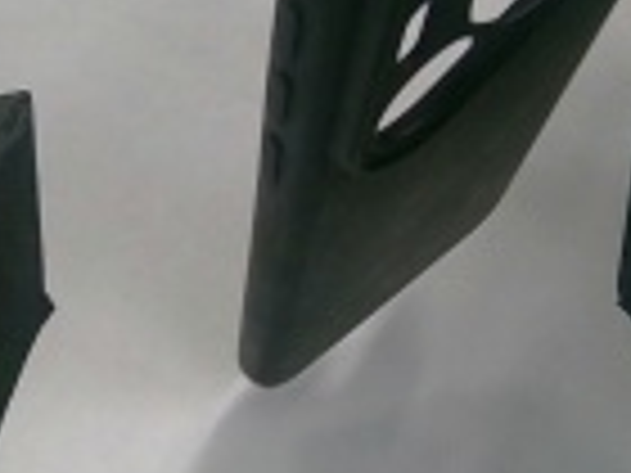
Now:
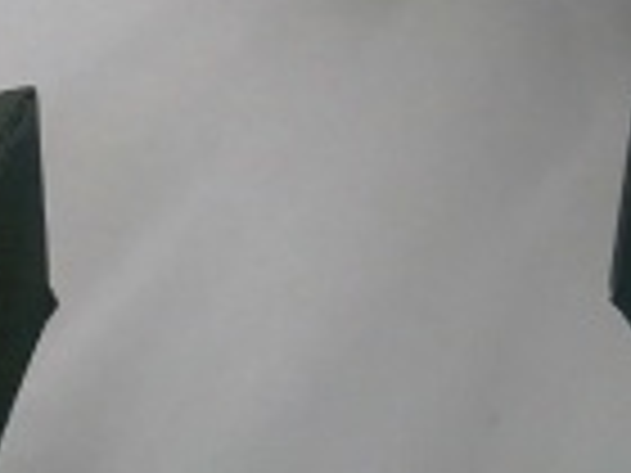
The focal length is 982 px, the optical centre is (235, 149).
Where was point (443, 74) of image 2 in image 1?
out of view
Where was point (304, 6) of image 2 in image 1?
[73, 445]
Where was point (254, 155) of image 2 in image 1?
out of view
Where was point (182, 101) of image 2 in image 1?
out of view
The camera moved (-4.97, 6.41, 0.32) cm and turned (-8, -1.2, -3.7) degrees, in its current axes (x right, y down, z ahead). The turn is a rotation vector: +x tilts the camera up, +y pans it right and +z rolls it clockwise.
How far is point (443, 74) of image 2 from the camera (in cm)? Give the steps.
Match in image 1: out of view, so can't triangulate
Depth: about 22.4 cm
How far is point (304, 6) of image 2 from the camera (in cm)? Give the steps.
Match in image 1: (73, 445)
Lens distortion: small
Without the rotation = (73, 445) rotated by (8, 1.2, 3.7) degrees = (85, 290)
Shift in y = 290 - 6 = 284 px
Pixels from centre = 290 - 149 = 141 px
Depth = (focal length * move down - pixels from centre * move ahead) / shift = (982 * 6.41 - 141 * 0.32) / 284 = (6294.62 - 45.12) / 284 = 6249.5 / 284 = 22.0 cm
